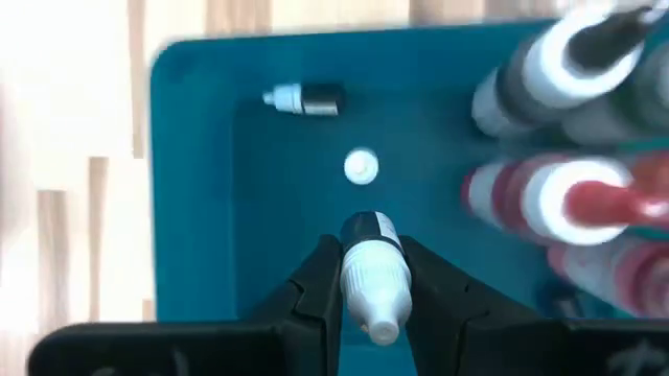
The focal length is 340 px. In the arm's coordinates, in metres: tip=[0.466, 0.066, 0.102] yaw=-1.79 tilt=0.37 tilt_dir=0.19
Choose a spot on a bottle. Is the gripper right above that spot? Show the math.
Bottle: at (374, 269)
Going straight down, the gripper lands at: (367, 247)
Error right in the picture ≈ 0.003 m
Error up in the picture ≈ 0.001 m
Picture right, in the arm's axes = (cos(yaw), sin(yaw)) = (cos(-1.79), sin(-1.79)) = (-0.217, -0.976)
Picture up, in the arm's axes = (-sin(yaw), cos(yaw)) = (0.976, -0.217)
Move = error right × picture right + error up × picture up = 0.003 × (-0.217, -0.976) + 0.001 × (0.976, -0.217) = (0.000, -0.003) m
Target = tip + move = (0.466, 0.066) + (0.000, -0.003) = (0.466, 0.063) m
Distance to move = √(0.000² + (-0.003)²) = 0.003 m
Lined up (within 0.02 m)? 0.003 < 0.02, so yes
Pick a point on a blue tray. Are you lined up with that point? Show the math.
Blue tray: at (254, 192)
Going straight down, the gripper lands at: (367, 247)
Error right in the picture ≈ -0.081 m
Error up in the picture ≈ 0.014 m
Picture right, in the arm's axes = (cos(yaw), sin(yaw)) = (cos(-1.79), sin(-1.79)) = (-0.217, -0.976)
Picture up, in the arm's axes = (-sin(yaw), cos(yaw)) = (0.976, -0.217)
Move = error right × picture right + error up × picture up = -0.081 × (-0.217, -0.976) + 0.014 × (0.976, -0.217) = (0.031, 0.076) m
Target = tip + move = (0.466, 0.066) + (0.031, 0.076) = (0.497, 0.142) m
Distance to move = √(0.031² + 0.076²) = 0.082 m
Lined up (within 0.02 m)? 0.082 ≥ 0.02, so no
